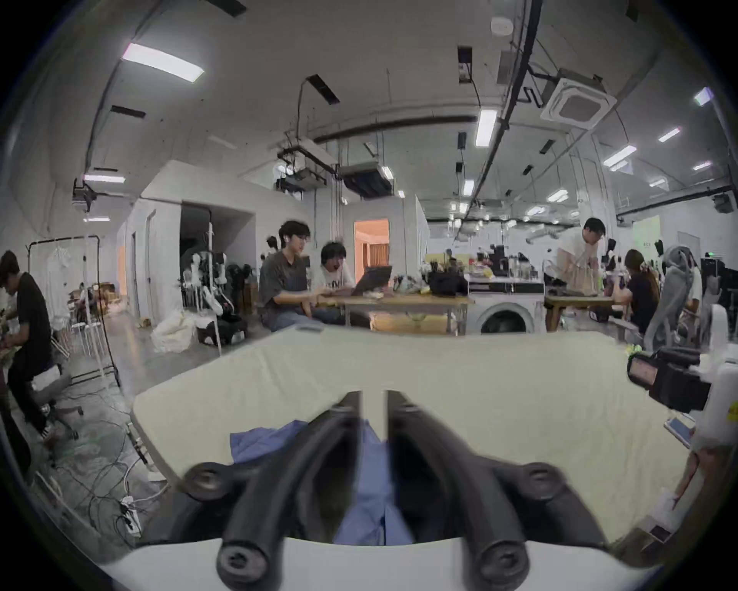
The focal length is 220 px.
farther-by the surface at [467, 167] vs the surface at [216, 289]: 449 cm.
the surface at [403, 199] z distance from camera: 620 cm.
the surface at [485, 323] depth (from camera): 141 cm.
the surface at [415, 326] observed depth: 175 cm.
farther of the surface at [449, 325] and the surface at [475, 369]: The surface at [449, 325].
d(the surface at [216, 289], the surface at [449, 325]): 289 cm.
